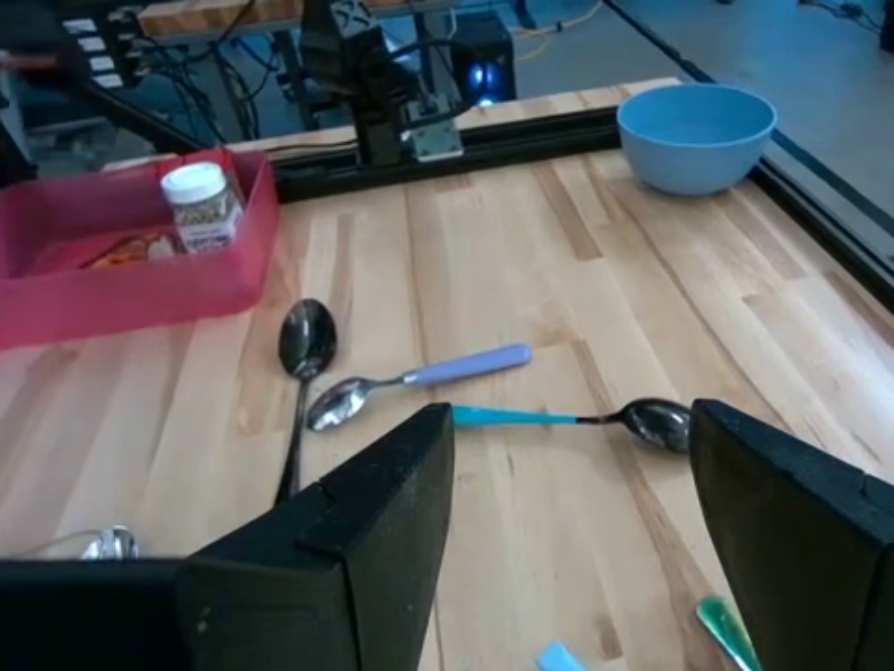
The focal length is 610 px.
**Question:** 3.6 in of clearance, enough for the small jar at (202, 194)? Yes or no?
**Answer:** Yes

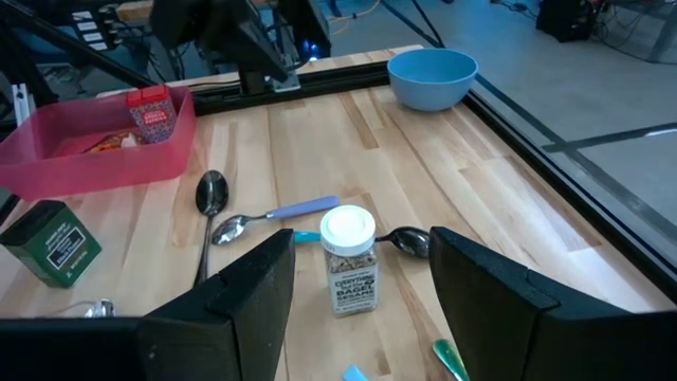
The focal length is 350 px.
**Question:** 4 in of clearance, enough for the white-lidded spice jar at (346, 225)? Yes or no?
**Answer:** Yes

